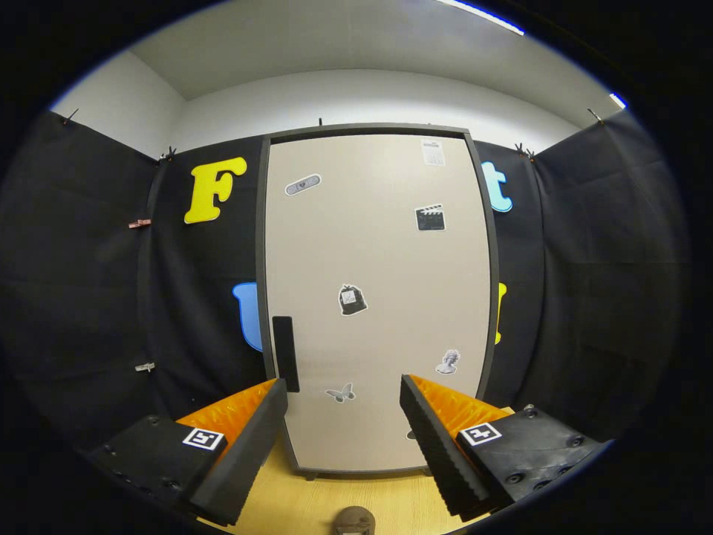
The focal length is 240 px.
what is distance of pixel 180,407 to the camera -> 71.6 centimeters
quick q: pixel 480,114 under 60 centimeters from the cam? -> No
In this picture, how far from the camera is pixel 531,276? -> 81.1 centimeters
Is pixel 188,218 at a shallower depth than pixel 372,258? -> No
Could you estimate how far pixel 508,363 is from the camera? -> 79.9 centimeters
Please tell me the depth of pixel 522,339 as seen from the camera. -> 79.6 centimeters
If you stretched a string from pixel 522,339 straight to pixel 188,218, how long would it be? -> 150.5 centimeters
